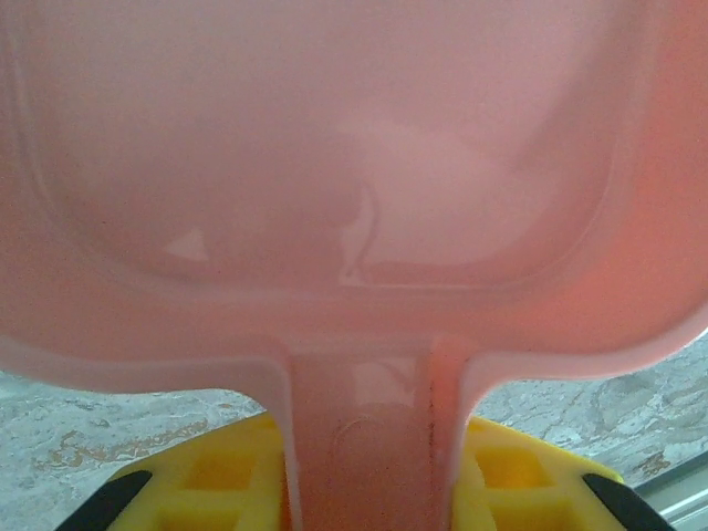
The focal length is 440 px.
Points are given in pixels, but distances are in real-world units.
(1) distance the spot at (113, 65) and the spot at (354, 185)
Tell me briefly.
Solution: ~5.1cm
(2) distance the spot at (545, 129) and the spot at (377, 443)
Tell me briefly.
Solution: ~7.3cm
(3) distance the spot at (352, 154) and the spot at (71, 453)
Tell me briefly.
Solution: ~16.8cm
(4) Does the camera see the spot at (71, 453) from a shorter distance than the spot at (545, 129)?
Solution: No.
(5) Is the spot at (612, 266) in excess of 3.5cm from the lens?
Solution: Yes.
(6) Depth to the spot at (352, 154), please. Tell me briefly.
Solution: Maybe 9.0cm.
